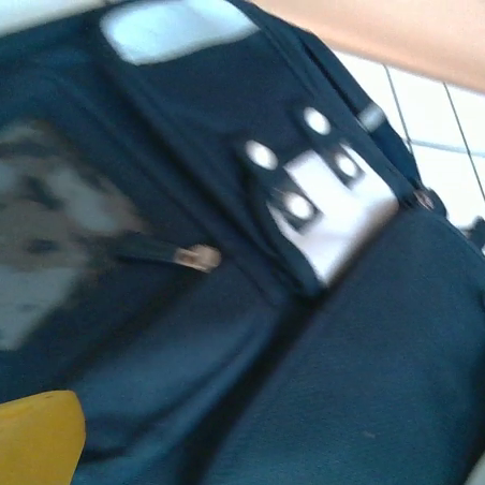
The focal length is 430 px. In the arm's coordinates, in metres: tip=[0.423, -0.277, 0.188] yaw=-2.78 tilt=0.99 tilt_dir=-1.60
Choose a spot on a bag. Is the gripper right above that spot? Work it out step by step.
Bag: pixel (395, 365)
Where the gripper would land: (175, 430)
Offset right in the image ≈ 0.113 m
Offset up in the image ≈ 0.034 m
Image right, in the arm's axes = (cos(yaw), sin(yaw)) = (cos(-2.78), sin(-2.78)) = (-0.935, -0.354)
Image up, in the arm's axes = (-sin(yaw), cos(yaw)) = (0.354, -0.935)
Move = offset right × image right + offset up × image up = 0.113 × (-0.935, -0.354) + 0.034 × (0.354, -0.935) = (-0.094, -0.072) m
Target = tip + move = (0.423, -0.277) + (-0.094, -0.072) = (0.329, -0.349) m
Distance to move = √((-0.094)² + (-0.072)²) = 0.118 m
Lined up (within 0.02 m)? 0.118 ≥ 0.02, so no
